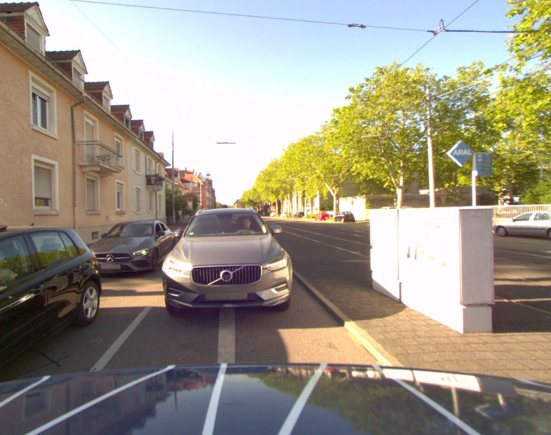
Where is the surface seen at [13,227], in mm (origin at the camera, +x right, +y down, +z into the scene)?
(-8865, 340, 8579)

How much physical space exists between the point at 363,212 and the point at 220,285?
4350 centimetres

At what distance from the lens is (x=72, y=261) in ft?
12.4

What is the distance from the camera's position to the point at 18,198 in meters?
8.88

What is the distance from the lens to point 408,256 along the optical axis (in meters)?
4.51

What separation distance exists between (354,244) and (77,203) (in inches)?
516

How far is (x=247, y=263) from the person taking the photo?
156 inches

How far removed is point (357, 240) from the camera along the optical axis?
51.0 ft

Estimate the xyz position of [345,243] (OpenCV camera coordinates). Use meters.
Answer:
(3.04, 1.19, 14.36)

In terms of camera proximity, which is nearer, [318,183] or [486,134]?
[486,134]

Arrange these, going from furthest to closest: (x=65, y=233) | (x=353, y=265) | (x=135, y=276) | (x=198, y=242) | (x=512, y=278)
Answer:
(x=65, y=233), (x=353, y=265), (x=512, y=278), (x=135, y=276), (x=198, y=242)

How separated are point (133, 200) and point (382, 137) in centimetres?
2343

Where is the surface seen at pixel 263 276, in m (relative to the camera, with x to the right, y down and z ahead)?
(-0.19, 0.76, 3.83)

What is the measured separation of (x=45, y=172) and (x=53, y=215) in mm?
1786

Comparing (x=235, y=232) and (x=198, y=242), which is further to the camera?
(x=235, y=232)

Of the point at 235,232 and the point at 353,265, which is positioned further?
the point at 353,265

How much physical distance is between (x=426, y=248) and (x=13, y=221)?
11577 millimetres

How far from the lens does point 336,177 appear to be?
2127 inches

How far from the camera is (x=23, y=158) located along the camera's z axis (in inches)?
360

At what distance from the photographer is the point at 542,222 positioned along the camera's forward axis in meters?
16.8

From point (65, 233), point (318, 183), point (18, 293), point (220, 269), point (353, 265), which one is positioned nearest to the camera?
point (18, 293)

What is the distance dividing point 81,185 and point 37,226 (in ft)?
13.3

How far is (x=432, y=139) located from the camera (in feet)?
111
